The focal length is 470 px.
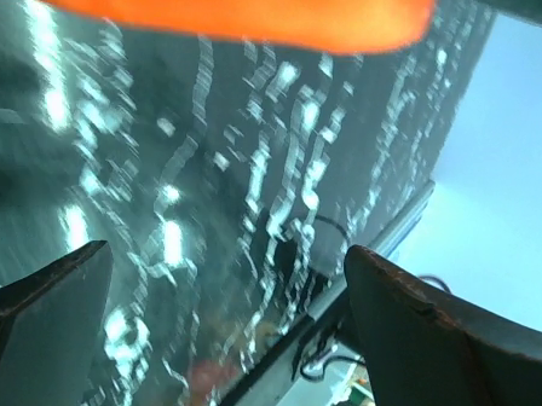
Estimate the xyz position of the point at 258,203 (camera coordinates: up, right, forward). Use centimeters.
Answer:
(0.0, -0.8, 28.0)

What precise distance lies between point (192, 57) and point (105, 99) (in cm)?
4.0

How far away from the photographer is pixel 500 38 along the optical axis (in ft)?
2.075

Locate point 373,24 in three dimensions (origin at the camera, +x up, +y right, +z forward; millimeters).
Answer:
(70, 40, 185)

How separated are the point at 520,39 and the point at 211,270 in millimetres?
560

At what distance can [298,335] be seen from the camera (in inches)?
19.79

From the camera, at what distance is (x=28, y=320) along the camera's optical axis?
8.6 cm

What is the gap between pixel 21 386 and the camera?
8.3 cm

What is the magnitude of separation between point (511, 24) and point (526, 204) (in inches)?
10.61

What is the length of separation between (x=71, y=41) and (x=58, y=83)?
0.013 m

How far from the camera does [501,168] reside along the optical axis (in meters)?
0.729

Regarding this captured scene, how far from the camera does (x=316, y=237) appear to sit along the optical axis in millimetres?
405

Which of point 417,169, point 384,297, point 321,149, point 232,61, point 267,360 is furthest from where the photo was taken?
point 417,169

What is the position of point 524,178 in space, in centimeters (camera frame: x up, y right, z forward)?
(3.7, 37.0, 71.8)

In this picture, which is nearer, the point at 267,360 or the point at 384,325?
the point at 384,325

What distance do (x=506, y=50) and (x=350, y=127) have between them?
419 millimetres

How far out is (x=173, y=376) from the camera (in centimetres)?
29.7

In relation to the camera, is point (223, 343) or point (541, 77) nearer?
point (223, 343)

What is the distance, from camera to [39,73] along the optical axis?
0.124 meters

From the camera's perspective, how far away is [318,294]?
0.507 m

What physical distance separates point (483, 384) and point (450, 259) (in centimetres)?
84.1

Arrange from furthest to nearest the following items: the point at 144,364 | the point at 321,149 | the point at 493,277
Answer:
the point at 493,277
the point at 321,149
the point at 144,364

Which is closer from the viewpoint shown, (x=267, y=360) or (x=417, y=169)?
(x=267, y=360)
